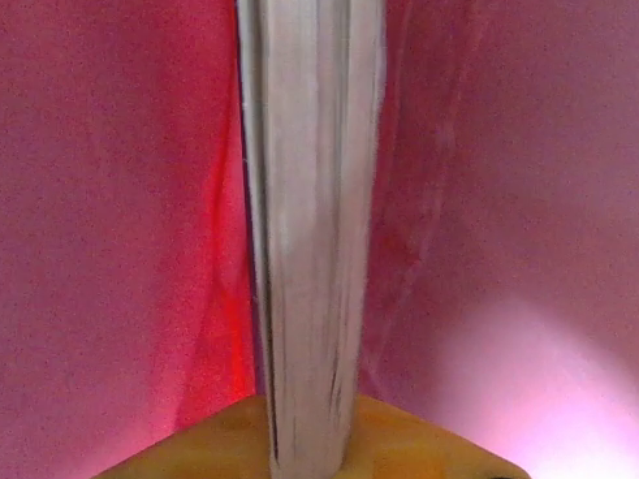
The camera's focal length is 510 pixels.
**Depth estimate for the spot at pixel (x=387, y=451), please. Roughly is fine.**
The spot at pixel (x=387, y=451) has a depth from the camera of 7cm.

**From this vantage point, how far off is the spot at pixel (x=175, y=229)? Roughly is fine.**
The spot at pixel (x=175, y=229) has a depth from the camera of 11cm.

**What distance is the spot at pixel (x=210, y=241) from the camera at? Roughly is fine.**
Along the camera's viewing axis, the spot at pixel (x=210, y=241) is 11cm out.

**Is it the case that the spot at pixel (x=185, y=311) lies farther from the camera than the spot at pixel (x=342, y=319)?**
Yes.

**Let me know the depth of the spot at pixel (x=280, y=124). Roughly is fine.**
From the lens, the spot at pixel (x=280, y=124) is about 5cm away.

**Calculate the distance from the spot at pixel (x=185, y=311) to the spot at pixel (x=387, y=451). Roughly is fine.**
distance from the spot at pixel (x=185, y=311) to the spot at pixel (x=387, y=451) is roughly 6cm

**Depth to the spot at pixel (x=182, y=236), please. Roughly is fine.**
Along the camera's viewing axis, the spot at pixel (x=182, y=236) is 11cm out.

